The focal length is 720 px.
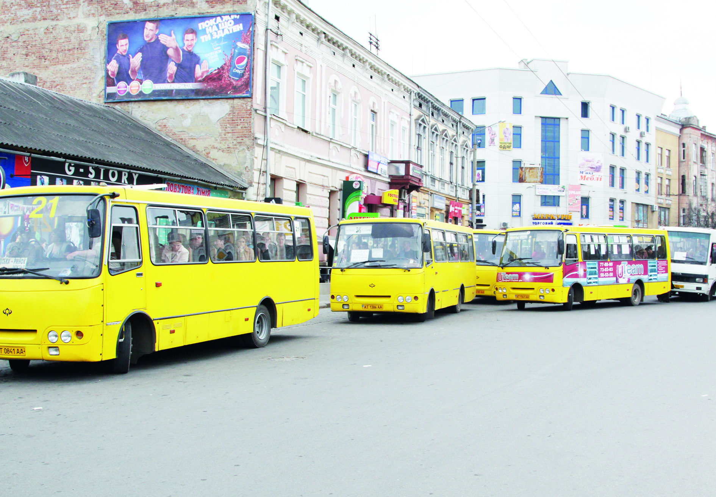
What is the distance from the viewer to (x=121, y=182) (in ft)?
64.5

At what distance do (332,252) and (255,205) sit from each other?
4.96 m

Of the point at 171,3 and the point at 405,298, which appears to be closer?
the point at 405,298

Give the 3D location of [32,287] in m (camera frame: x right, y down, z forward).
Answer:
(-3.88, 0.47, 8.51)

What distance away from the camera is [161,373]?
963 cm

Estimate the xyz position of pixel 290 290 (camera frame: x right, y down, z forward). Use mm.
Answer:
(-1269, 797, 13492)

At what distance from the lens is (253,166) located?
2395cm

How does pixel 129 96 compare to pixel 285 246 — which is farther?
pixel 129 96

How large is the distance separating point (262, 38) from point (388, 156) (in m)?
13.1

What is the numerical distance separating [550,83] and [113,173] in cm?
6275

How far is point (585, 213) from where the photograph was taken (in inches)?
2965

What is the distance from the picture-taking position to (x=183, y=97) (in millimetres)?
24547

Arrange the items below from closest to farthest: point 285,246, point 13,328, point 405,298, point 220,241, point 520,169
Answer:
point 13,328 < point 220,241 < point 285,246 < point 405,298 < point 520,169

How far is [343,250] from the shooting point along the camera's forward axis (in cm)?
1711

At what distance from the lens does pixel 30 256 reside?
8.73 metres

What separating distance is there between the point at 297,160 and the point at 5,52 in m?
11.5

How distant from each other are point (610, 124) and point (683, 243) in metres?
51.0

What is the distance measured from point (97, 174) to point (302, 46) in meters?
11.1

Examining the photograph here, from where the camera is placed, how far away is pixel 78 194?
29.2 ft

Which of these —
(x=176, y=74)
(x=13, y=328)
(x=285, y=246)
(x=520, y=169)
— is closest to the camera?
(x=13, y=328)

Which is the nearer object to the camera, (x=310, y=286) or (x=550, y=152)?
(x=310, y=286)

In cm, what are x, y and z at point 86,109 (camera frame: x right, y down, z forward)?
(-855, -437, 2252)

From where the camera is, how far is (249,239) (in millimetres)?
12211
